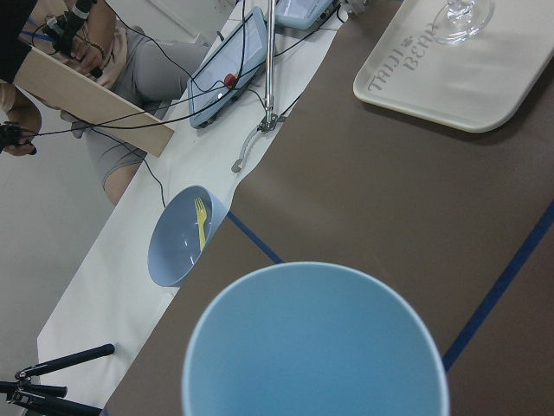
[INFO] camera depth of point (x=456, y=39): 46.1 centimeters
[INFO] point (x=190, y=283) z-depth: 64.7 centimeters
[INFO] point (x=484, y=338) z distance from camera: 33.3 centimeters
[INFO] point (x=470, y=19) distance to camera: 45.6 centimeters
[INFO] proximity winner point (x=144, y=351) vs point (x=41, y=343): point (x=144, y=351)
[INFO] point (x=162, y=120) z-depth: 124.9 centimeters
